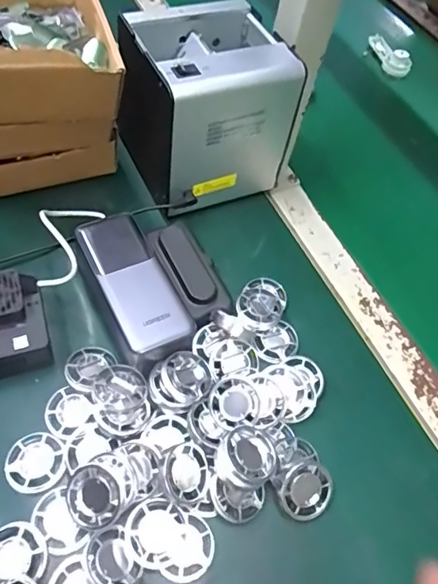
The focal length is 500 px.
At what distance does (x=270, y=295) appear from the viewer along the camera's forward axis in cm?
44.4

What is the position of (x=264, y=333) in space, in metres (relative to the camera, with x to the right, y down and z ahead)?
(0.038, 0.035, 0.427)

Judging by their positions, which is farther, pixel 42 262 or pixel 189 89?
pixel 42 262

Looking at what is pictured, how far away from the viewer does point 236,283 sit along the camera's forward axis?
1.505ft

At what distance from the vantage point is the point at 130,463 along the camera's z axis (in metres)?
0.346

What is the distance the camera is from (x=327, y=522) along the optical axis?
368 mm

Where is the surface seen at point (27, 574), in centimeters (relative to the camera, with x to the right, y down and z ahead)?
(-11.5, 17.0, 30.9)

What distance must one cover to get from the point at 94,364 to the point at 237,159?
0.225m

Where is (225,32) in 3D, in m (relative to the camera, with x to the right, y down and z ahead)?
(0.006, -0.247, 0.466)

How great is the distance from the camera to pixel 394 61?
2.326 ft

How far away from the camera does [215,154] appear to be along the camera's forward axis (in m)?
0.447

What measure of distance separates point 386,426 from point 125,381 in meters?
0.213

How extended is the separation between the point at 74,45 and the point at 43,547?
1.252ft

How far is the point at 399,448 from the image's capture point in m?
0.405

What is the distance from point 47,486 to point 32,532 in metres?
0.031

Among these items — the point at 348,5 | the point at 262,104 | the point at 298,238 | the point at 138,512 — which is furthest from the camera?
the point at 348,5

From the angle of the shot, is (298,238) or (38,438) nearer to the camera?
(38,438)

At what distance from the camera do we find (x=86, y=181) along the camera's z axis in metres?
0.505

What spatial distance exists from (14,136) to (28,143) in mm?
14

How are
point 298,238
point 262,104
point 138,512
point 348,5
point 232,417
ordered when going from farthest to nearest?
1. point 348,5
2. point 298,238
3. point 262,104
4. point 232,417
5. point 138,512

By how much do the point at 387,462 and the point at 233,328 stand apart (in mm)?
158

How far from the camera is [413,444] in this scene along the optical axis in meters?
0.407

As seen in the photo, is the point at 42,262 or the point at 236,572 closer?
the point at 236,572
